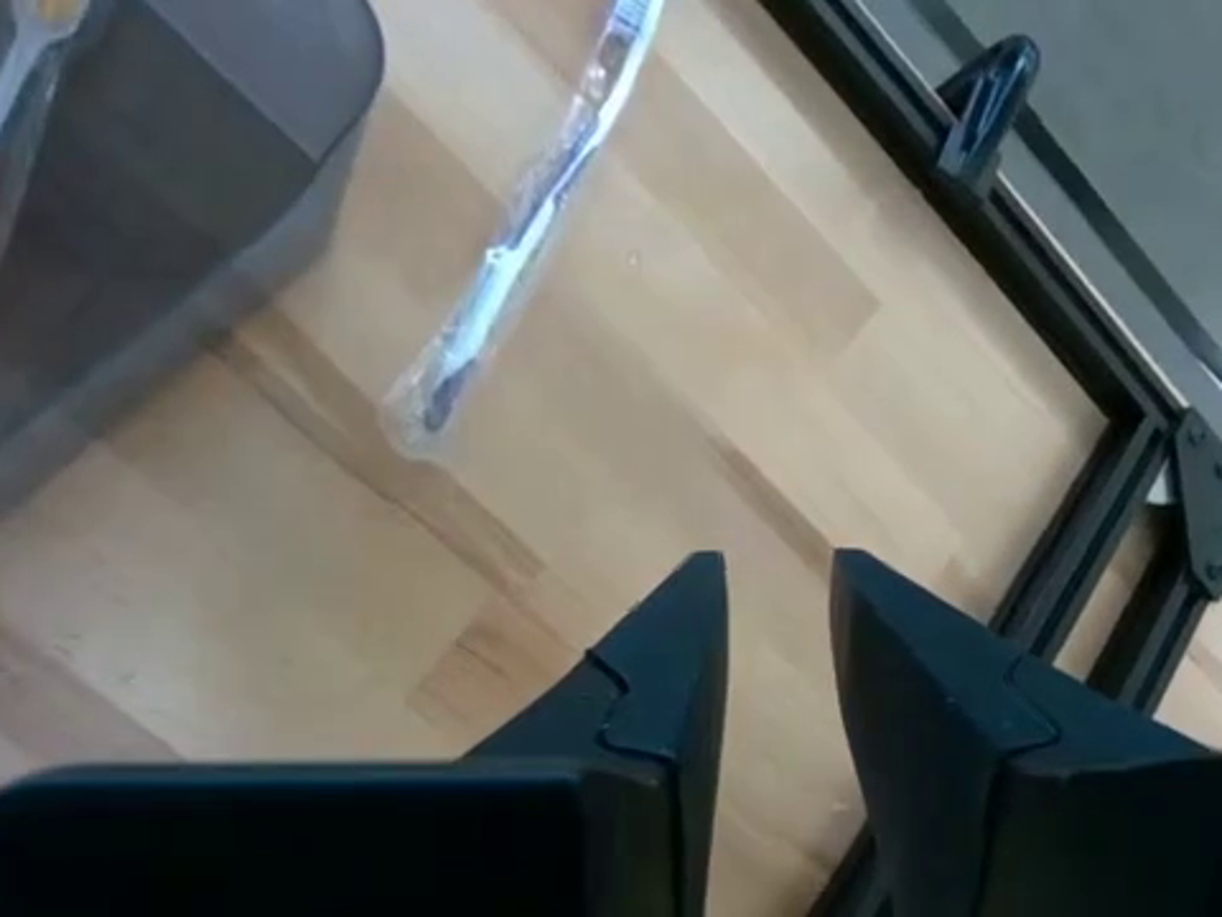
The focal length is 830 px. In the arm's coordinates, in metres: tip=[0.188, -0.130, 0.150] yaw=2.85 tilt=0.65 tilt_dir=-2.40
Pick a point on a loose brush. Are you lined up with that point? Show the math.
Loose brush: pixel (525, 210)
Where the gripper would land if lowered straight down: (560, 599)
Error right in the picture: about -0.017 m
Error up in the picture: about 0.124 m
Picture right, in the arm's axes = (cos(yaw), sin(yaw)) = (cos(2.85), sin(2.85)) = (-0.958, 0.287)
Picture up, in the arm's axes = (-sin(yaw), cos(yaw)) = (-0.287, -0.958)
Move = error right * picture right + error up * picture up = -0.017 * (-0.958, 0.287) + 0.124 * (-0.287, -0.958) = (-0.019, -0.124) m
New position = tip + move = (0.188, -0.130) + (-0.019, -0.124) = (0.169, -0.254) m
Distance to move = sqrt((-0.019)^2 + (-0.124)^2) = 0.125 m
Lined up (within 0.02 m)? 0.125 >= 0.02, so no
